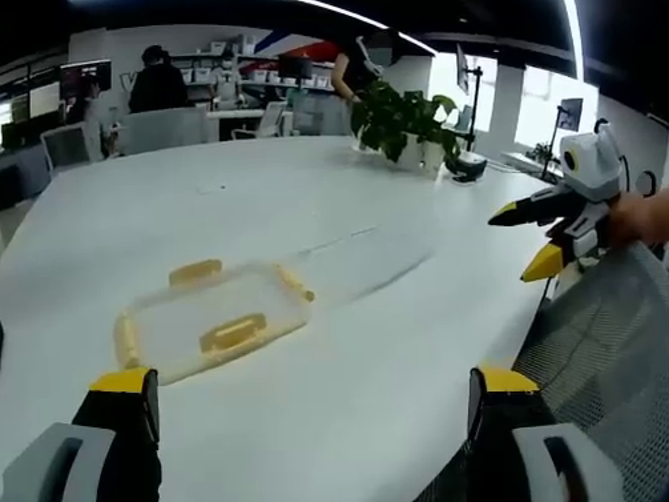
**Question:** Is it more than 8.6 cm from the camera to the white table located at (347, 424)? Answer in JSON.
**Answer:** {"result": true}

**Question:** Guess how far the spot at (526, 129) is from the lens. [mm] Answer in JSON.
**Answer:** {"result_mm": 4089}

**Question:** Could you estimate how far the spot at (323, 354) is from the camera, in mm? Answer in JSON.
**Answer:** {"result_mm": 238}

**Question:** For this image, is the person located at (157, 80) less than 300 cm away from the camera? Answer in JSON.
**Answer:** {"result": true}

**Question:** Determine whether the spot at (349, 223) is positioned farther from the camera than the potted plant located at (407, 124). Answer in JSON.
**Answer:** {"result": false}

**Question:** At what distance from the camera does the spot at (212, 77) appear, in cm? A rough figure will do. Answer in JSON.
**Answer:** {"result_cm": 423}

